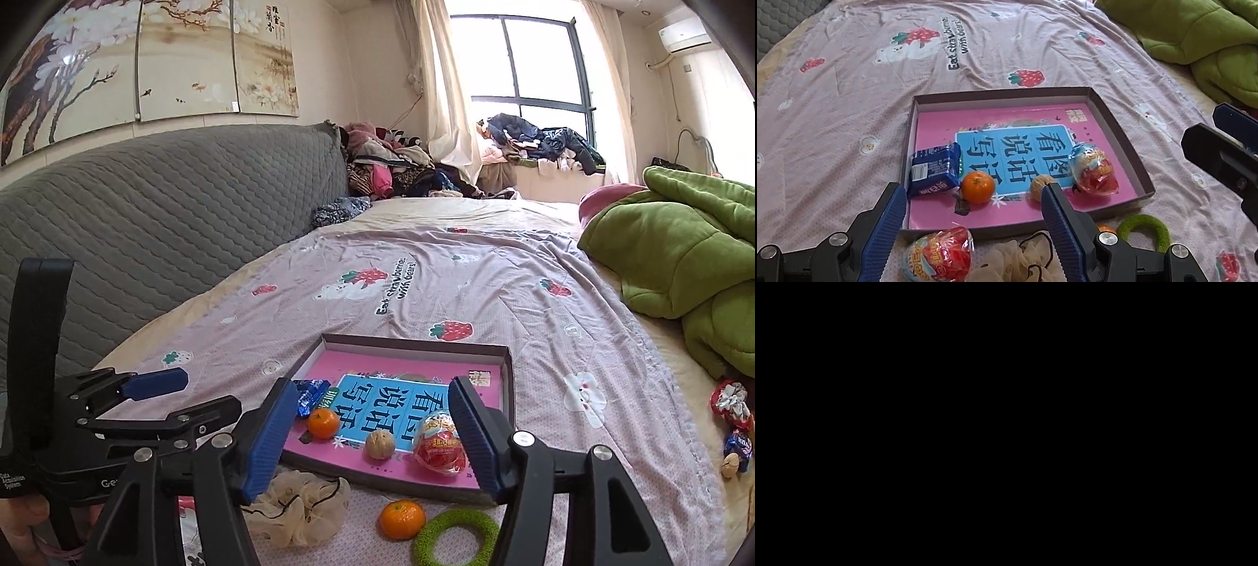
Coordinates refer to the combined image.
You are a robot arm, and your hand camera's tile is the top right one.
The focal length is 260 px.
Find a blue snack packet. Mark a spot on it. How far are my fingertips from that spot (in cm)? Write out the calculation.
Where the fingertips would meet: pixel (978, 185), depth ≈ 13.1 cm
Blue snack packet: pixel (935, 171), depth ≈ 29.7 cm
Forward = object depth - fingertip depth = 29.7 - 13.1 = 16.6 cm
Right of the fingertips ≈ -5.0 cm
Down from the fingertips ≈ 2.7 cm
Straight-line distance = √(forward² + right² + down²) = √(16.6² + (-5.0)² + 2.7²) = 17.5 cm
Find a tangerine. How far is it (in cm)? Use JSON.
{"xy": [977, 187], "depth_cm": 28.8}
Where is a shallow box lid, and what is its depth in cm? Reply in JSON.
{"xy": [1123, 134], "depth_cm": 34.9}
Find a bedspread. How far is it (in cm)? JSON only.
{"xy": [846, 100], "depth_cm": 43.0}
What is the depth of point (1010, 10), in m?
0.758
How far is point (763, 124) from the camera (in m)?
0.351
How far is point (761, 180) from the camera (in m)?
0.271
